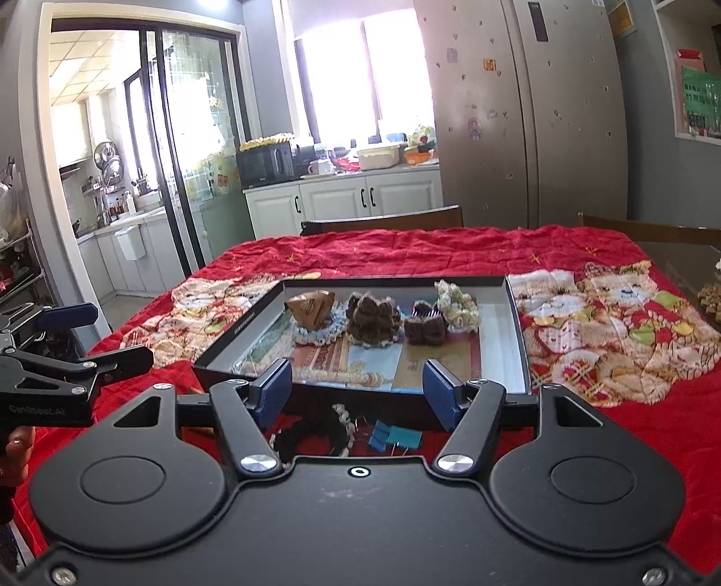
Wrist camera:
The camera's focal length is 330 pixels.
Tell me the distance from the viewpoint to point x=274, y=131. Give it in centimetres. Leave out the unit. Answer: 235.6
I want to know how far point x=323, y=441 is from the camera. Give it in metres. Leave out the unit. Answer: 0.253
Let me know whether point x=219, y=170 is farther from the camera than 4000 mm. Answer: No.
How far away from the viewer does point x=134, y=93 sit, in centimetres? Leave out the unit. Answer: 270.5
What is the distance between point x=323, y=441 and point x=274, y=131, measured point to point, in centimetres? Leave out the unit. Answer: 255.2
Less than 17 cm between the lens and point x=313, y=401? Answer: No.
